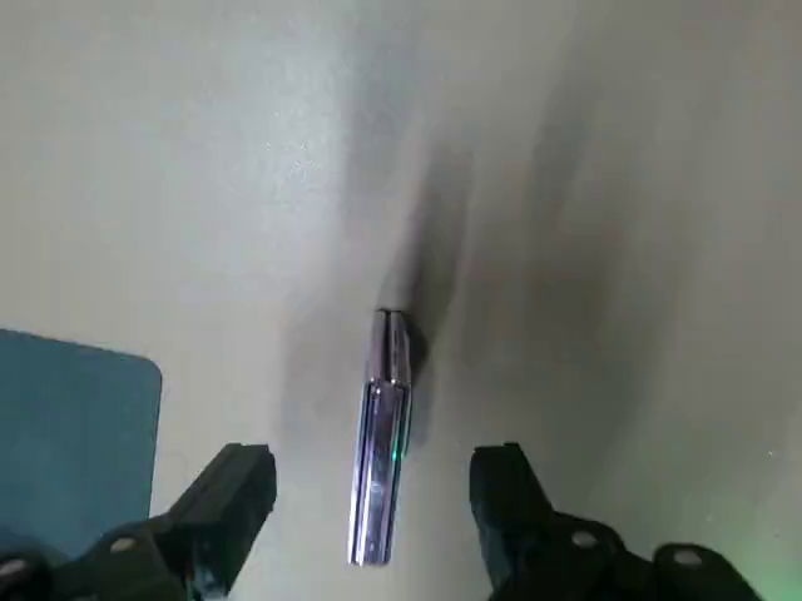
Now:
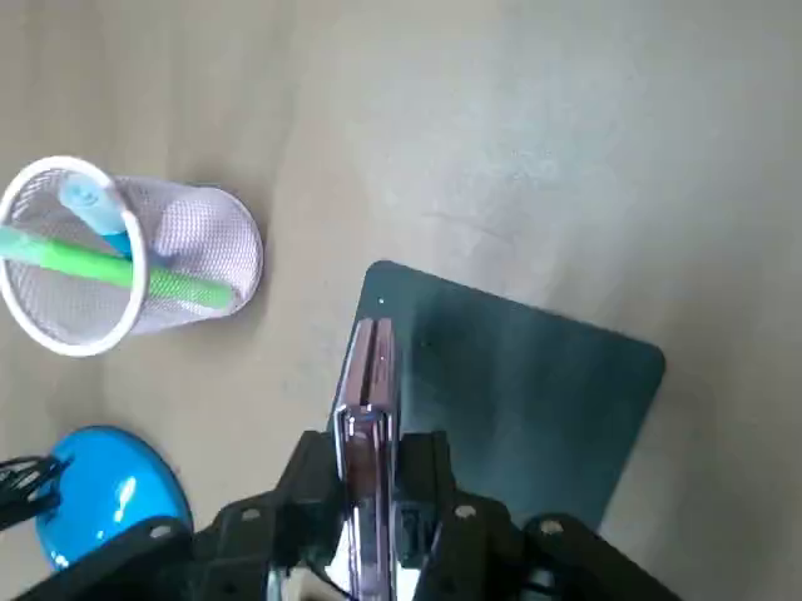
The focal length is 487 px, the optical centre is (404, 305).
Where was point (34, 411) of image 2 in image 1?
out of view
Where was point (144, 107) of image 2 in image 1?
out of view
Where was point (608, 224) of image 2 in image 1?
[68, 240]
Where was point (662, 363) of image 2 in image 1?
[156, 372]
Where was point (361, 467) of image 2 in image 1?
moved
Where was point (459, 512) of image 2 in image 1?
on the gripper
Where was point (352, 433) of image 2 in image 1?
moved
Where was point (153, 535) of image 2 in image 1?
on the gripper
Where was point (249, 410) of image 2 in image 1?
out of view
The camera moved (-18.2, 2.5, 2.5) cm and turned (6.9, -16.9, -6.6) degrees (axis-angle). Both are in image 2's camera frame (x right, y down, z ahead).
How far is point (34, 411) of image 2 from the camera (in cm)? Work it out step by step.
In image 1: out of view, so can't triangulate
Estimated depth ≈ 37.8 cm
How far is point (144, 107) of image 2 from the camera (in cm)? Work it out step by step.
In image 1: out of view, so can't triangulate
Estimated depth ≈ 30.9 cm
